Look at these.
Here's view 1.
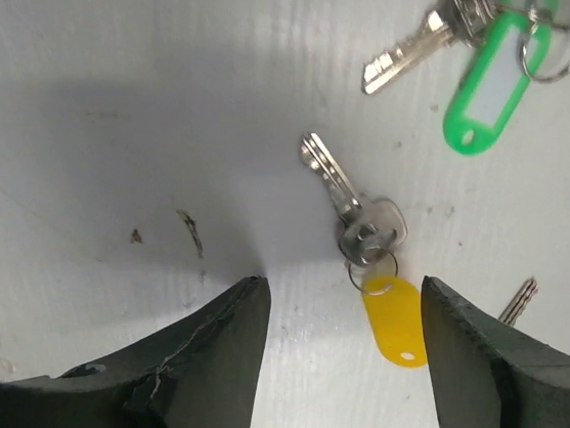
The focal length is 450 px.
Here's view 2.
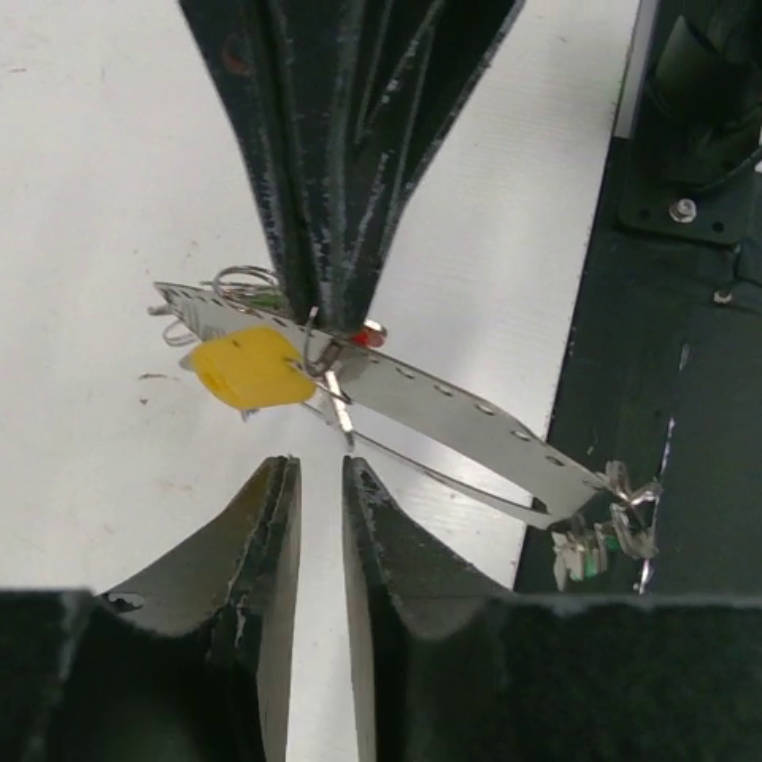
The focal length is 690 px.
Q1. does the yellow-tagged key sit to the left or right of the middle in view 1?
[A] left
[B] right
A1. [B] right

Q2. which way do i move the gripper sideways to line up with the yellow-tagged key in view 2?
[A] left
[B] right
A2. [A] left

